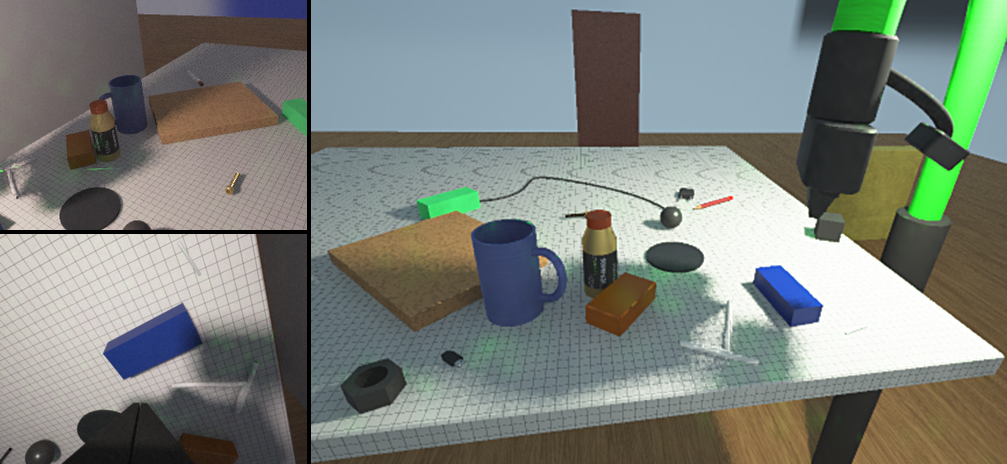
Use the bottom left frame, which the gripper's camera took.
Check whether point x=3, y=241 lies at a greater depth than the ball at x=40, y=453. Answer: No.
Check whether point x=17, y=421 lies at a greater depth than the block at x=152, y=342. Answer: Yes.
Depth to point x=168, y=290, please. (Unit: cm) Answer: 19.7cm.
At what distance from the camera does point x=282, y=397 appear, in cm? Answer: 26.4cm.
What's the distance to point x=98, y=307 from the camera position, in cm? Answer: 20.6cm.
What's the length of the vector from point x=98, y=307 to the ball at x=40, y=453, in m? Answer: 0.231m.
